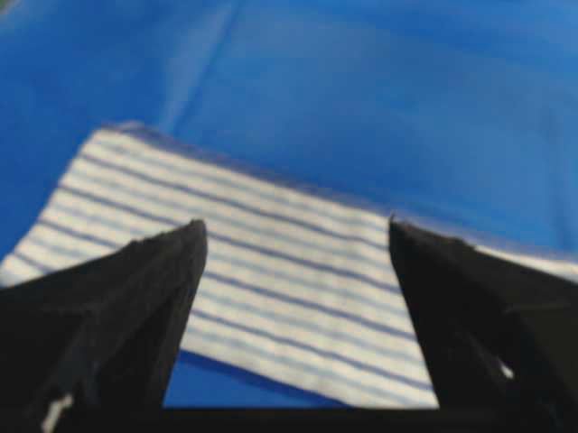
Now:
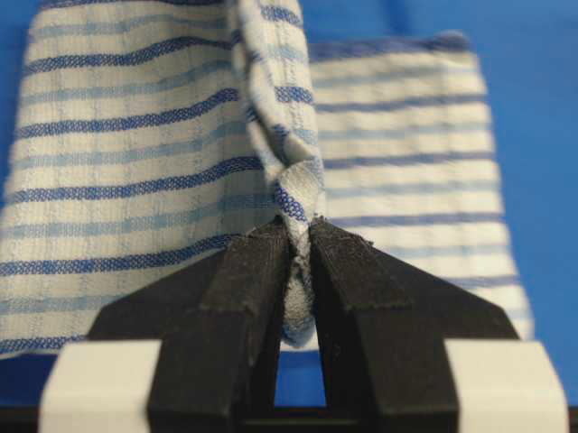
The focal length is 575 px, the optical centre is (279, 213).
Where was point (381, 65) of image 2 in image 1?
[562, 268]
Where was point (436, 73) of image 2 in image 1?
out of view
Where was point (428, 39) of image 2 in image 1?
out of view
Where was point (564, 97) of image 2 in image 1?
out of view
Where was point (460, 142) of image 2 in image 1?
out of view
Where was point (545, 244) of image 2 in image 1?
out of view
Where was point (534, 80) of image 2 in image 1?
out of view
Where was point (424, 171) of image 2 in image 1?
out of view
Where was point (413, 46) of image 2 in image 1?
out of view
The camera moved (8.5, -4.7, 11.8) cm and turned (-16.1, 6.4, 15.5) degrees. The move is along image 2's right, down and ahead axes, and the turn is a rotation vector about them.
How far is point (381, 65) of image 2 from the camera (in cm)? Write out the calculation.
Same point in image 1: (562, 268)
Lens distortion: small
Without the rotation = (562, 268) rotated by (16.1, -6.4, -15.5) degrees = (476, 39)
Shift in x = 476 - 381 = 95 px
Pixels from centre = 476 - 279 = 197 px
Depth = (focal length * move right - pixels from centre * move ahead) / shift = (575 * 8.5 - 197 * 11.8) / 95 = (4887.5 - 2324.6) / 95 = 2562.9 / 95 = 27.0 cm
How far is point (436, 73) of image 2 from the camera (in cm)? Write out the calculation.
Same point in image 1: out of view, so can't triangulate
Depth by eye ~ 26.2 cm
